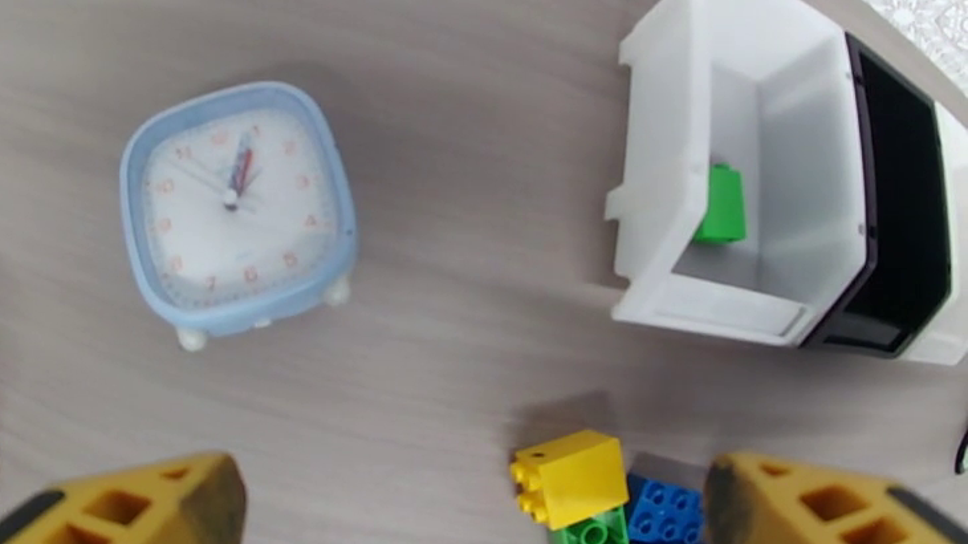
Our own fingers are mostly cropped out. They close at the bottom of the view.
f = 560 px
- L/R of the yellow cube brick at (568, 476) w.r.t. gripper: right
- measured depth of the yellow cube brick at (568, 476): 0.212 m
